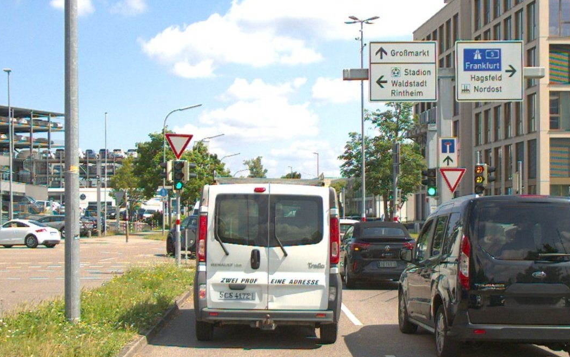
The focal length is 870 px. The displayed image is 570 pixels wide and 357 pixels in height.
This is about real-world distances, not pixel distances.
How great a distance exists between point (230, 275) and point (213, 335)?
104cm

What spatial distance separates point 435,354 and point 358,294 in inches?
331

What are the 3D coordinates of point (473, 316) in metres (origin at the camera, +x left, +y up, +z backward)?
(-1.98, -1.38, -9.13)

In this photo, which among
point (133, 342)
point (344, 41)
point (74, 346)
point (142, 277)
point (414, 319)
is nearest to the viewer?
point (74, 346)

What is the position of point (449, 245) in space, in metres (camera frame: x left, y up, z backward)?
(-1.89, -0.74, -10.00)

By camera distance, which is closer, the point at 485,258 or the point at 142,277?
the point at 485,258

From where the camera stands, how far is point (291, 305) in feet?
34.3

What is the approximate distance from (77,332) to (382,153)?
59.7 meters

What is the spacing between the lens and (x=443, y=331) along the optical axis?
10.0 metres

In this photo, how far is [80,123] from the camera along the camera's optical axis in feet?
36.7

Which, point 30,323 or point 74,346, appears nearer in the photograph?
point 74,346

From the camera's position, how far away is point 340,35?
26.6 meters

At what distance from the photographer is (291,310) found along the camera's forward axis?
1044 centimetres

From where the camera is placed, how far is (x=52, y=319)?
33.7ft

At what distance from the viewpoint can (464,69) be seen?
2679 centimetres

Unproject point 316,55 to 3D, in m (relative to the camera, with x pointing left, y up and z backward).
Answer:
(-0.96, 3.55, -26.68)

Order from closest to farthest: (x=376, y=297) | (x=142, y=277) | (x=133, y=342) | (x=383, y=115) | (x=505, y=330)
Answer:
(x=505, y=330)
(x=133, y=342)
(x=376, y=297)
(x=142, y=277)
(x=383, y=115)

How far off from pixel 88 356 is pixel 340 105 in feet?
62.2

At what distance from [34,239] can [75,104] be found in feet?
108

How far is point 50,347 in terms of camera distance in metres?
8.25

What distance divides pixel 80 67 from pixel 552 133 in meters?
62.7

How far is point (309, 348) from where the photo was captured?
10.8 meters

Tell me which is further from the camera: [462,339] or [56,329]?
[56,329]
